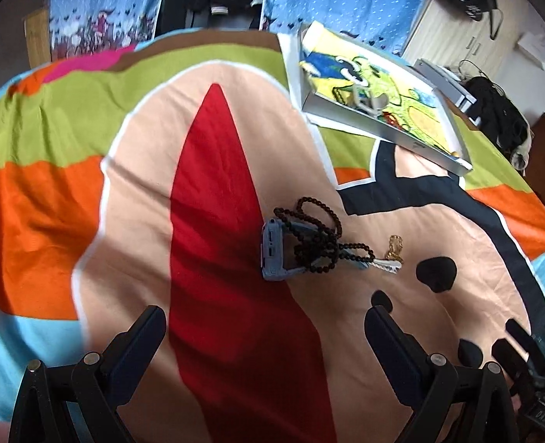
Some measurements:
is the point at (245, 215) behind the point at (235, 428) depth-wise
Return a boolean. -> True
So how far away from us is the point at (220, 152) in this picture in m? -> 0.243
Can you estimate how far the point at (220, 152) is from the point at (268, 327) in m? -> 0.179
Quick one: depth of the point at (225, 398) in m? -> 0.121
